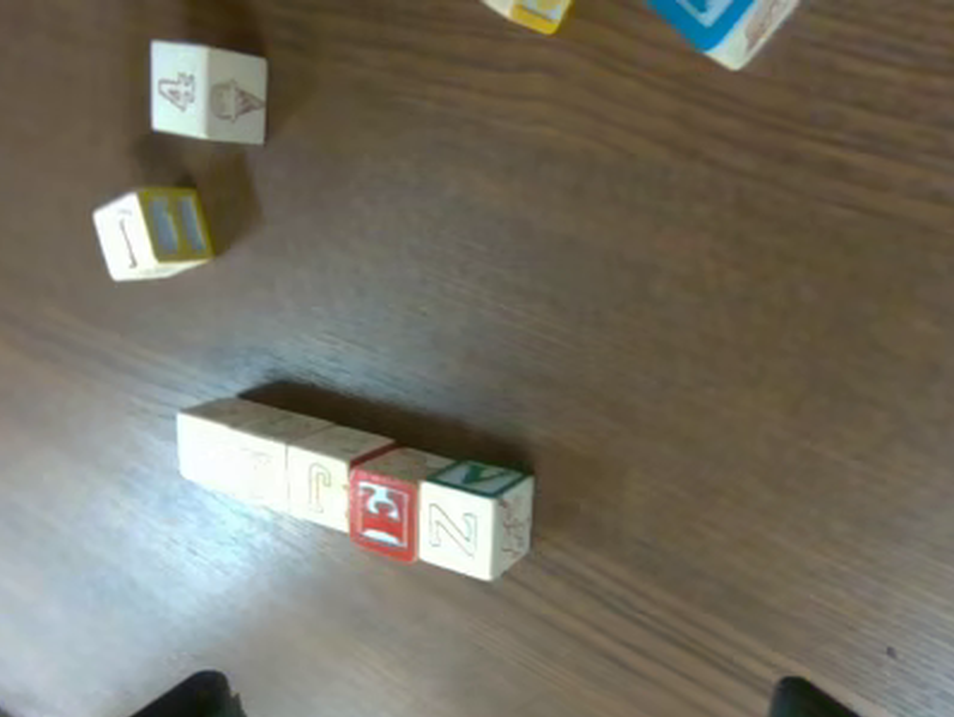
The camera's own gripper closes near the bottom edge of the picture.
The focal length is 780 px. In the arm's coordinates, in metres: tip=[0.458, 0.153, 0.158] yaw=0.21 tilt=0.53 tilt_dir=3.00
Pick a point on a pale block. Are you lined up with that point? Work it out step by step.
Pale block: pixel (473, 495)
Spot straight below the gripper: (760, 428)
Gap right in the picture ≈ -0.085 m
Gap up in the picture ≈ -0.028 m
Picture right, in the arm's axes = (cos(yaw), sin(yaw)) = (cos(0.21), sin(0.21)) = (0.978, 0.208)
Picture up, in the arm's axes = (-sin(yaw), cos(yaw)) = (-0.208, 0.978)
Move = gap right × picture right + gap up × picture up = -0.085 × (0.978, 0.208) + (-0.028) × (-0.208, 0.978) = (-0.077, -0.045) m
New position = tip + move = (0.458, 0.153) + (-0.077, -0.045) = (0.381, 0.108) m
Length of the move = √((-0.077)² + (-0.045)²) = 0.089 m
Lined up (within 0.02 m)? 0.089 ≥ 0.02, so no
